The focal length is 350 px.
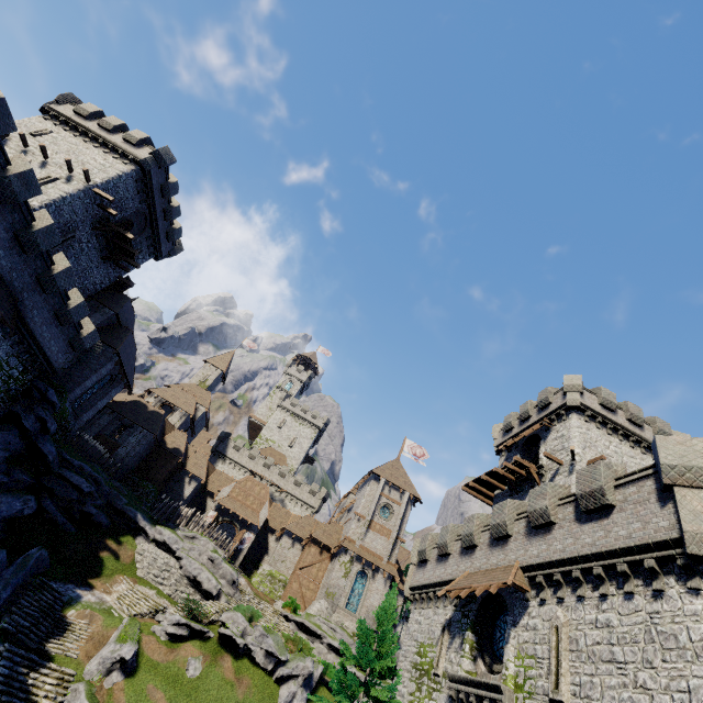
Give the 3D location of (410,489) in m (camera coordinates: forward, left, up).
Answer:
(43.69, -7.30, -17.13)

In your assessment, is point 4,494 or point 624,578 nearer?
point 624,578

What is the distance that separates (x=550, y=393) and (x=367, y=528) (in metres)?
24.1

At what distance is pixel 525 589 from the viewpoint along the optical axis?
15.0m

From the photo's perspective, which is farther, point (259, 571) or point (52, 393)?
point (259, 571)

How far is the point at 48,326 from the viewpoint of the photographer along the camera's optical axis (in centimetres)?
2266

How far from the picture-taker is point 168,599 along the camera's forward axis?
28844mm

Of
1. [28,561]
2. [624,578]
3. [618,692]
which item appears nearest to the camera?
[618,692]

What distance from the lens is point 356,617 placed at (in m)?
34.1

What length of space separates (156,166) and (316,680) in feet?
142

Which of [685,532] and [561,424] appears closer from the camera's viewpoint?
[685,532]

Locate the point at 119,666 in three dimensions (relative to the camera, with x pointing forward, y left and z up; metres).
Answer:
(19.66, 12.99, -17.60)

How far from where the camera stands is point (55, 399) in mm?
25109

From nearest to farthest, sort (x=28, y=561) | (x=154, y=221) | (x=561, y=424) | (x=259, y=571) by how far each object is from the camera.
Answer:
(x=28, y=561) < (x=561, y=424) < (x=154, y=221) < (x=259, y=571)

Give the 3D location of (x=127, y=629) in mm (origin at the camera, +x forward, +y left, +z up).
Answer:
(21812, 13871, -17280)

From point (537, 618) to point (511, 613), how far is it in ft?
5.40

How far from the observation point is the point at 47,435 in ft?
86.2

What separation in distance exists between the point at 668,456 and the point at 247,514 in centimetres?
4074

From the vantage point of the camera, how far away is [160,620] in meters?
24.1

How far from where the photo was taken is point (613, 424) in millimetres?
28156

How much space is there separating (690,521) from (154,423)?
4340 centimetres

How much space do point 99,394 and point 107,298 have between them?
358 inches

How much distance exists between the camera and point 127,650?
1994 centimetres
